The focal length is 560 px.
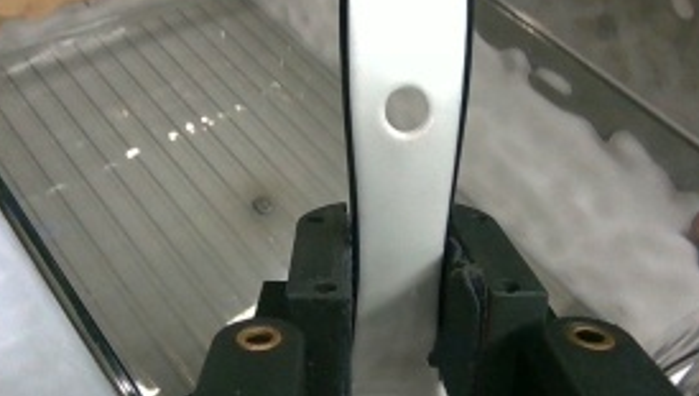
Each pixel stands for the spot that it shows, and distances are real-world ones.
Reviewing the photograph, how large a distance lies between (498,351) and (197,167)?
0.164 meters

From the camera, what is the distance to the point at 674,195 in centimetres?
16.5

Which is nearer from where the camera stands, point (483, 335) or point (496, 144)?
point (483, 335)

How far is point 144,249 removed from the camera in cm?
18.8

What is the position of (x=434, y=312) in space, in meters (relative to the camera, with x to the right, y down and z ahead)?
(0.014, 0.018, 0.088)

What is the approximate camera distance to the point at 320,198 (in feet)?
0.703

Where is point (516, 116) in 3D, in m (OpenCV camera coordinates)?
(0.058, -0.028, 0.196)

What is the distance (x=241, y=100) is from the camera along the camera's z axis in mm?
239

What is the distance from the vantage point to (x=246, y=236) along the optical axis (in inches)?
7.80

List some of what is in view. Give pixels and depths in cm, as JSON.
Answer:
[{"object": "white spoon", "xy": [406, 167], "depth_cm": 8.9}, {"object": "bin", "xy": [613, 182], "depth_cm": 17.9}]

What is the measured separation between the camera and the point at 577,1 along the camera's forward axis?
253 millimetres

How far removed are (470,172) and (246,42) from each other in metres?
0.121

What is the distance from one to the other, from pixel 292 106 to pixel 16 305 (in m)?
0.130

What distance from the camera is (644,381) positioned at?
6.2 centimetres

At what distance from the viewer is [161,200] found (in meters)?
0.201

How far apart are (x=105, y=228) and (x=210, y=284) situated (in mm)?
43

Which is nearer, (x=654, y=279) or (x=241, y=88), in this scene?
(x=654, y=279)

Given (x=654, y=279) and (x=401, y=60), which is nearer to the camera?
(x=401, y=60)
